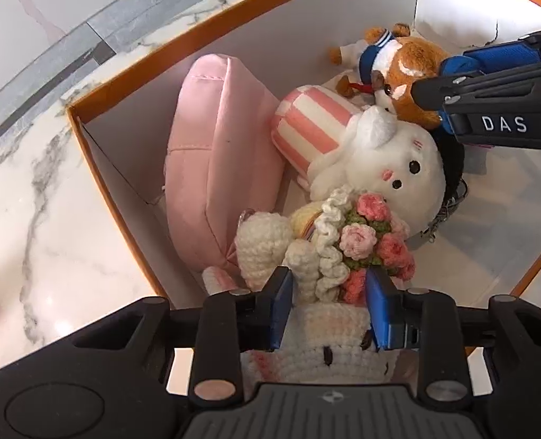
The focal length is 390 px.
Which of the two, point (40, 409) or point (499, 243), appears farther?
point (499, 243)

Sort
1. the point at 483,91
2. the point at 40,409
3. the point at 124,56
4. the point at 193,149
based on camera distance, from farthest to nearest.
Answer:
the point at 124,56, the point at 193,149, the point at 483,91, the point at 40,409

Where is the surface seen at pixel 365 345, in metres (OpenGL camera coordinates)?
(0.037, -0.052, -0.153)

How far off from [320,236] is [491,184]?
0.165 meters

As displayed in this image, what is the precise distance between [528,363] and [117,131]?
0.763 feet

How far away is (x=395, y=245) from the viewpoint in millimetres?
171

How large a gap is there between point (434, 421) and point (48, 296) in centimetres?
30.9

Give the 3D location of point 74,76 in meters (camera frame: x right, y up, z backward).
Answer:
(-0.621, 0.416, -1.058)

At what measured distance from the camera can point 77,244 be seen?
0.973ft

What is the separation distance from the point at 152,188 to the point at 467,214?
0.739 feet

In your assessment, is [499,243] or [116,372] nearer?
[116,372]

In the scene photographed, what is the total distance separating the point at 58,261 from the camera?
29.3 cm

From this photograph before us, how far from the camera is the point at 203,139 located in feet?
0.666

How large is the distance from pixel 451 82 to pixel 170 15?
1174 mm

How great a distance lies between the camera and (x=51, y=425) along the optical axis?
0.172 ft

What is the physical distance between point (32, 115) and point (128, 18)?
45.3cm

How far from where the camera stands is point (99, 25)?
1.160 meters

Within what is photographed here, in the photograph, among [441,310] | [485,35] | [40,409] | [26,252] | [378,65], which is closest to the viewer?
[40,409]

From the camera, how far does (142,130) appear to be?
0.775 ft

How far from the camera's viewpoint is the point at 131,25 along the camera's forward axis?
1.121 m

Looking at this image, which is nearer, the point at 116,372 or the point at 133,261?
the point at 116,372

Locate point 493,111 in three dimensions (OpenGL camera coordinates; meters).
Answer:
(0.082, 0.039, -0.126)

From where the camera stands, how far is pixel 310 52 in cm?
27.4
